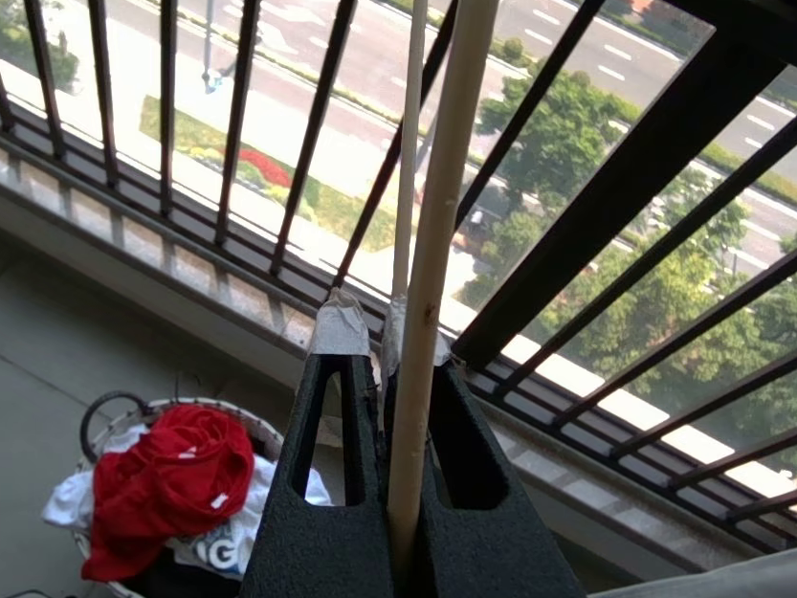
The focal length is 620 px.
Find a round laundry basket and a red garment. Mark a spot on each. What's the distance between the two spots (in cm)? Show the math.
Round laundry basket: at (150, 408), depth ≈ 106.5 cm
Red garment: at (171, 484), depth ≈ 91.7 cm
Offset in the image plane ≈ 12.0 cm
Depth offset = 106.5 - 91.7 = 14.8 cm
Distance = √(offset in the image plane² + depth offset²) = √(12.0² + 14.8²) = 19.1 cm
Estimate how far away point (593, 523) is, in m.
1.26
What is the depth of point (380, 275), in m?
1.17
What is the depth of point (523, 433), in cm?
123.7
